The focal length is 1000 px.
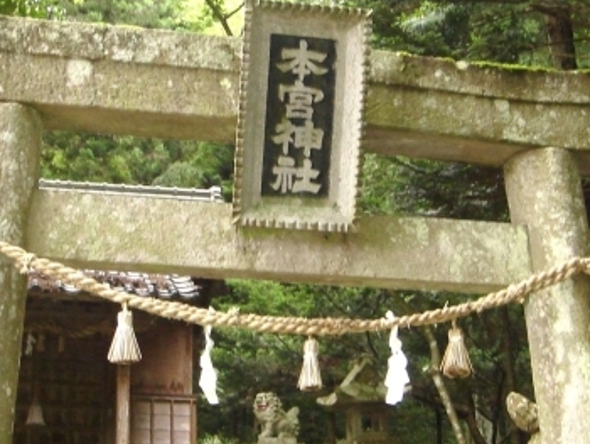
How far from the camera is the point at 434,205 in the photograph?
12.6 metres

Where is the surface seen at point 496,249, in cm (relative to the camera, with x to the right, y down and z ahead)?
(109, 15, 559)

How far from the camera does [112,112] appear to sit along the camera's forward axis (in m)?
5.08

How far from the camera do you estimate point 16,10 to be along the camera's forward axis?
10.1 metres

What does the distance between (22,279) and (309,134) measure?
1665 millimetres

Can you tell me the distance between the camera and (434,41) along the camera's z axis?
11686 millimetres

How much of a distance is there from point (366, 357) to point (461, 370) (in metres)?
6.55

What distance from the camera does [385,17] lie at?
12025mm

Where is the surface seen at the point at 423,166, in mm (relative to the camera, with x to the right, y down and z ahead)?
(1618, -704, 12844)

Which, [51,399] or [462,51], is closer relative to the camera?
[462,51]

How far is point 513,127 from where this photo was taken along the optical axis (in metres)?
5.76

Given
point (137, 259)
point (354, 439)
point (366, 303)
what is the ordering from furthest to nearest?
point (366, 303) > point (354, 439) > point (137, 259)

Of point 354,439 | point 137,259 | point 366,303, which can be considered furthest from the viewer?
point 366,303

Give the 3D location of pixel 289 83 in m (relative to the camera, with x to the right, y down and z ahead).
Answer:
(-0.03, -0.72, 5.23)

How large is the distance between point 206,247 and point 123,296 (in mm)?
562

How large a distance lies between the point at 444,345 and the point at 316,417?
830 cm

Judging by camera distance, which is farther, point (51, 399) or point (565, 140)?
point (51, 399)

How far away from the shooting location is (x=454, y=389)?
14911 millimetres

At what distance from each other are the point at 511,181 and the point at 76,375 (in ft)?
42.5

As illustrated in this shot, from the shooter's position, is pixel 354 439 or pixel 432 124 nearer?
pixel 432 124

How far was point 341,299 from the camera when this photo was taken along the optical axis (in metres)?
15.8

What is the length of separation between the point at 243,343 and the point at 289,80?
45.2 feet

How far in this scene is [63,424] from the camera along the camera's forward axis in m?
17.1
